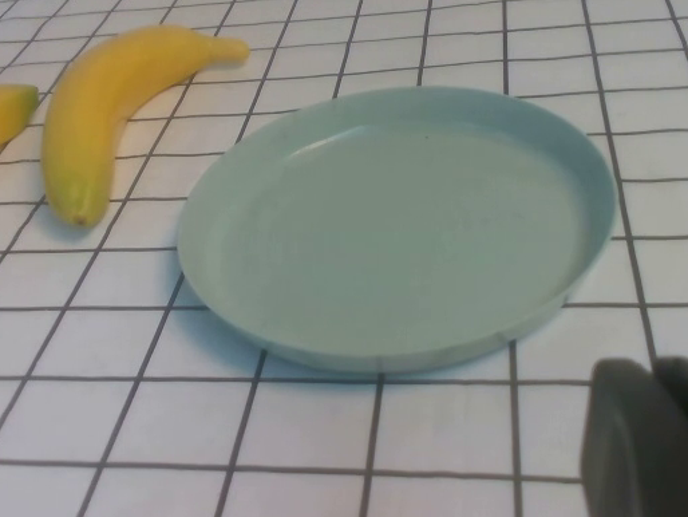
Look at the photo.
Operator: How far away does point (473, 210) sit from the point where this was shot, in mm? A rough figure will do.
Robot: Around 371 mm.
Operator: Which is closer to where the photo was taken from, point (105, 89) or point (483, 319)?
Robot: Going with point (483, 319).
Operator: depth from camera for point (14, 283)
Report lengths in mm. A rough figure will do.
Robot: Around 381 mm.
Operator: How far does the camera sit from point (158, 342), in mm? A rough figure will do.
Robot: Point (158, 342) sits about 337 mm away.
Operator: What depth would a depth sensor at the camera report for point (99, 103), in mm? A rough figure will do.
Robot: The camera is 432 mm from point (99, 103).
